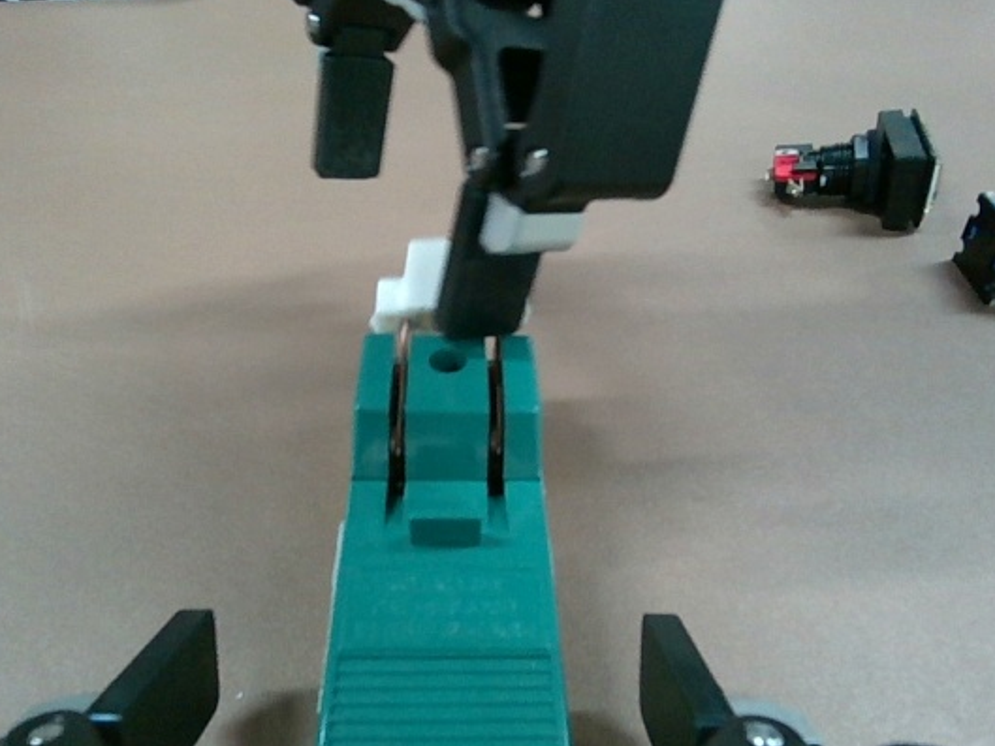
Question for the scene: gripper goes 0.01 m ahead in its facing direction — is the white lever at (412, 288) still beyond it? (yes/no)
yes
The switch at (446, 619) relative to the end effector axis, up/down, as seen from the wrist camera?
0.020 m up
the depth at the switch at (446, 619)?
about 0.135 m
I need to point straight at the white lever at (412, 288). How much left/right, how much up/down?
0.005 m to the left and 0.083 m up
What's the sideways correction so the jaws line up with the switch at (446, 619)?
0.005 m to the right
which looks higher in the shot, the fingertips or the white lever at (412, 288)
the white lever at (412, 288)
